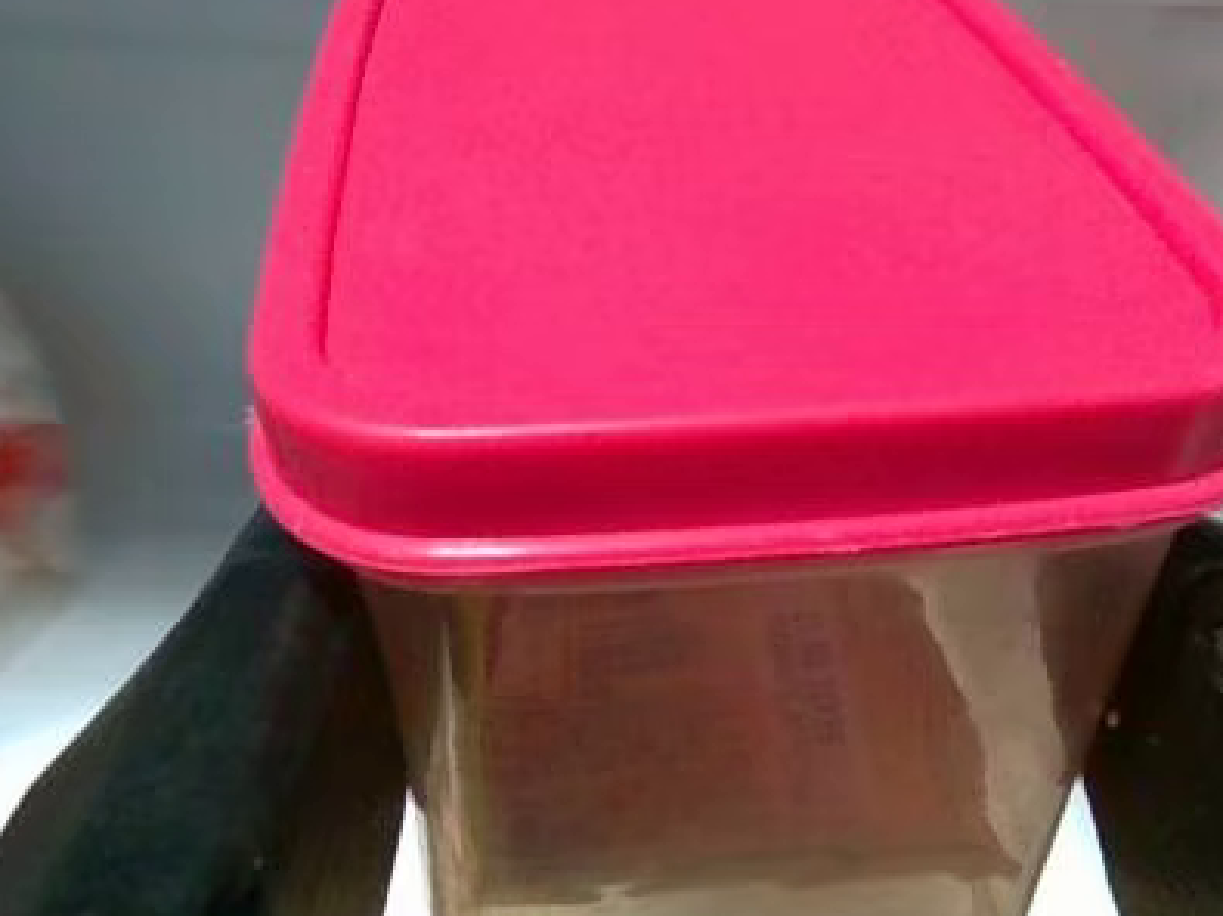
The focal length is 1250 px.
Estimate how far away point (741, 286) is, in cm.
7.9
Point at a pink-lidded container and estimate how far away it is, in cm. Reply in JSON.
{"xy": [757, 369], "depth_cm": 7.0}
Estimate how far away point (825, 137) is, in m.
0.10
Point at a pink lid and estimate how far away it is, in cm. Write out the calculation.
Pixel: (716, 239)
Edge pixels: (265, 266), (1217, 220)
Span in the image = sqrt((1217 - 265)**2 + (266 - 220)**2) = 953 px
Physical span ~ 6.3 cm
Depth = focal length * physical span / span in the image = 1250 * 6.3 / 953 = 8.3 cm
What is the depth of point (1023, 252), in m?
0.08
